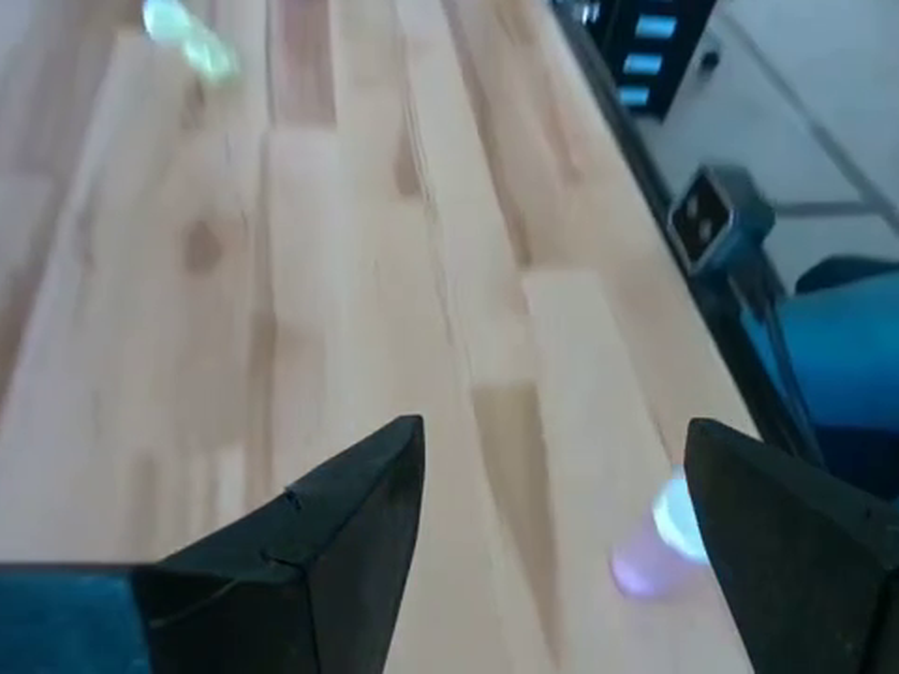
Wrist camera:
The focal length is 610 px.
end effector centering move for the pink bottle at x=662, y=543: Right 4 cm, then down 7 cm
forward reach from the gripper tips to the pink bottle at x=662, y=543: 7 cm
